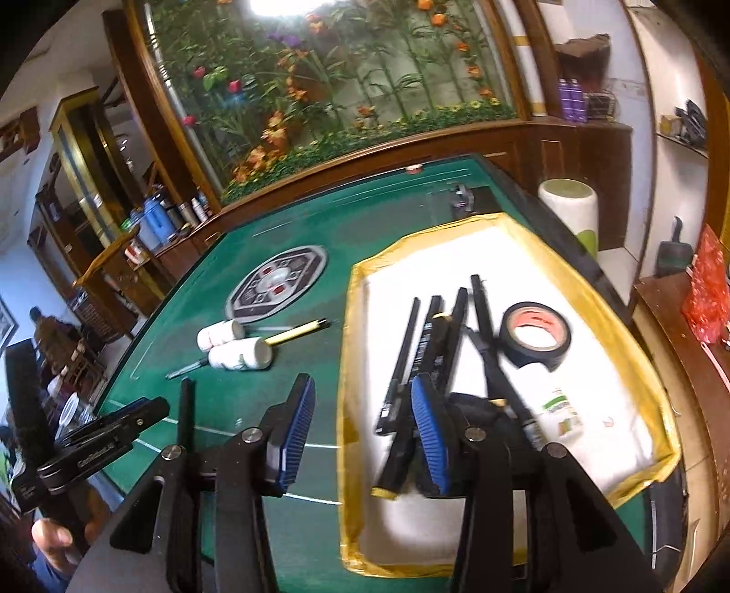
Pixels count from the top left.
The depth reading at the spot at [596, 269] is 8.7 inches.
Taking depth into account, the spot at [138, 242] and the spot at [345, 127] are 46.8 inches apart.
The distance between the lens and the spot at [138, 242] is 40.3 inches.
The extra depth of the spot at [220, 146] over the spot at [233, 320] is 37.8 inches.
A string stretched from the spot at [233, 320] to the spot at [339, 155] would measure 48.7 inches.
